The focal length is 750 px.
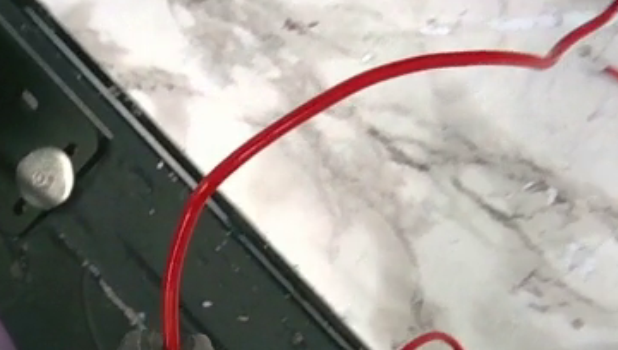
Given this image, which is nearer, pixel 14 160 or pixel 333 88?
pixel 333 88

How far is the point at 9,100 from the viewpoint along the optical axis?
34.8 cm

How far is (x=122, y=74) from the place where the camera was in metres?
0.348

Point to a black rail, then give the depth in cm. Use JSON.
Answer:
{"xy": [225, 289], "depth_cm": 33.8}

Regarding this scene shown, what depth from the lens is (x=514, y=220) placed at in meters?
0.324

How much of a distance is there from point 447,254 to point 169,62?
15.1cm

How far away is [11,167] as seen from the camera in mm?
348

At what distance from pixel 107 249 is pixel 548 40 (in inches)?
8.33

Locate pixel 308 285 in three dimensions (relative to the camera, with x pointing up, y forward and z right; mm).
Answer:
(-50, 334, -1)

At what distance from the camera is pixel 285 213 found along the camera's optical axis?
336 millimetres

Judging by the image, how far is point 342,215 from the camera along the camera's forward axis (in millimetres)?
333

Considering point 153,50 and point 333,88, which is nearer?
point 333,88

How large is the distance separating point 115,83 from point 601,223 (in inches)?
8.65

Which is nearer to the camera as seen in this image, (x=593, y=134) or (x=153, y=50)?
(x=593, y=134)

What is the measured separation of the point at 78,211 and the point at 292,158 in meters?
0.106

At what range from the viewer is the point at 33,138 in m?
0.346

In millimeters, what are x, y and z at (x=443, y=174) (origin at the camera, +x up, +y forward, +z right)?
(0, 328, 56)

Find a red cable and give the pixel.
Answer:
[500, 59]

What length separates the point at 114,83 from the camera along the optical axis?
1.145 feet
